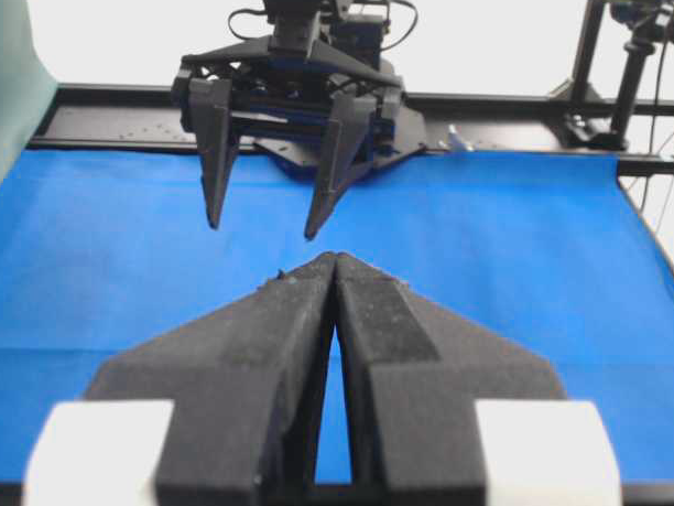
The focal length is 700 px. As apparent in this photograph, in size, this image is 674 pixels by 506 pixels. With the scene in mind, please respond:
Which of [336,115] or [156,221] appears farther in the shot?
[156,221]

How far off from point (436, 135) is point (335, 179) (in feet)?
1.542

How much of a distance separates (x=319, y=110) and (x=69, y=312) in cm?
27.8

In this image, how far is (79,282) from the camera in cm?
57.7

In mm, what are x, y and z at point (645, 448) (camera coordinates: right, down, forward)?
(207, 131, 472)

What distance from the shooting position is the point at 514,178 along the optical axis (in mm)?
752

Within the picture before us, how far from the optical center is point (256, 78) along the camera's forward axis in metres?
0.416

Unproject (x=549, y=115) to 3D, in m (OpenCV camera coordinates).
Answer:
(0.272, -0.176, 0.899)

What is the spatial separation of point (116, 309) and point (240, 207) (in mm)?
177

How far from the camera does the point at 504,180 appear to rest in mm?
749

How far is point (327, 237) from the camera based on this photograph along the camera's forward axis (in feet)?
2.116

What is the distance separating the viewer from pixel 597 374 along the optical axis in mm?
525

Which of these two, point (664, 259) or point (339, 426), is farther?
point (664, 259)

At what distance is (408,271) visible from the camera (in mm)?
611

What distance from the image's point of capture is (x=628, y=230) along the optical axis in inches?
26.81

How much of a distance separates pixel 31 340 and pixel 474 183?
45.5 cm

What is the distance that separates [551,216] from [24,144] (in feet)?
1.842

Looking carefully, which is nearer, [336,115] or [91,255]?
[336,115]

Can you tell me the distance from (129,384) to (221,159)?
34.1cm

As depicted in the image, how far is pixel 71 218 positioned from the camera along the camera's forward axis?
652 millimetres

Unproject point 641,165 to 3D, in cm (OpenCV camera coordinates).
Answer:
(34.3, -9.8, 79.0)
